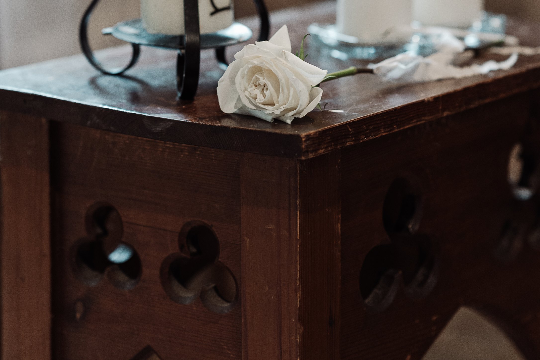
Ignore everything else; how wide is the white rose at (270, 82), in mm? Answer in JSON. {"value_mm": 71}
